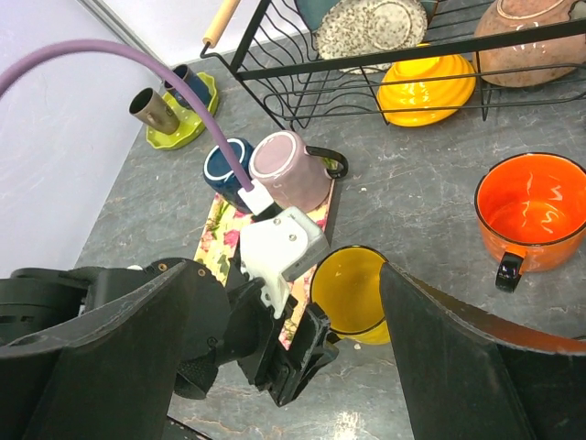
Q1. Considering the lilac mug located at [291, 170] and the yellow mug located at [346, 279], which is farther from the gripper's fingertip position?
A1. The lilac mug.

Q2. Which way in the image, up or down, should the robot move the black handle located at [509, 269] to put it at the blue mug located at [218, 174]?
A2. Up.

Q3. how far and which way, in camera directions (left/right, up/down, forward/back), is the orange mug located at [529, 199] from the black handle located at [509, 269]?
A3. 0.059 m to the right, then 0.062 m up, then 0.062 m forward.

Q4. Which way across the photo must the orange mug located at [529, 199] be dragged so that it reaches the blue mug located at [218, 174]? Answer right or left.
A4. Left.

